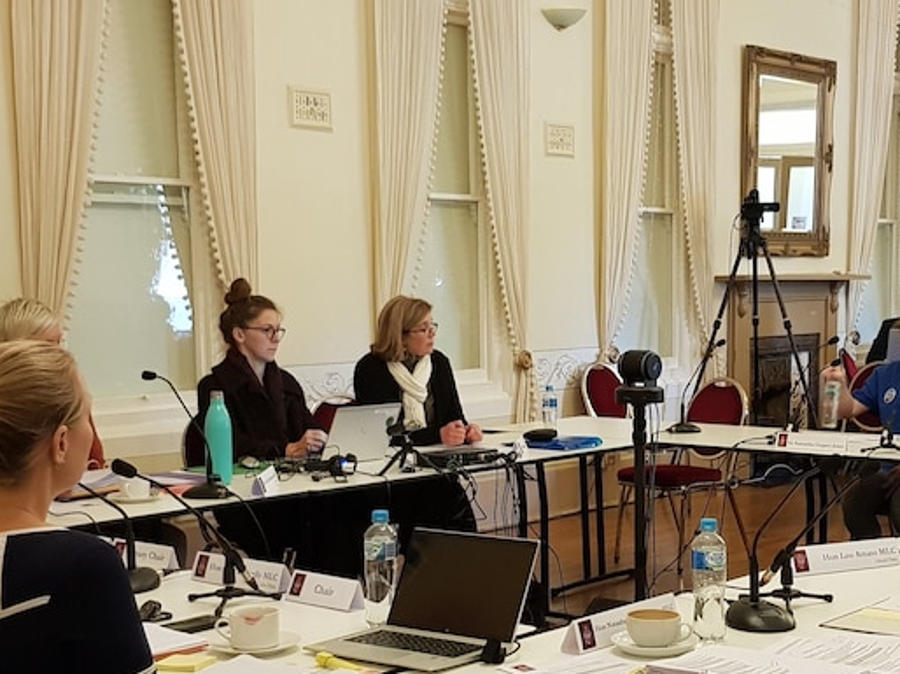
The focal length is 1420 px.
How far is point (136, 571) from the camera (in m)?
3.055
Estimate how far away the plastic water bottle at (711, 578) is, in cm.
270.3
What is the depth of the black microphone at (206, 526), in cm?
301.2
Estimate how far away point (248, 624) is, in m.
2.525
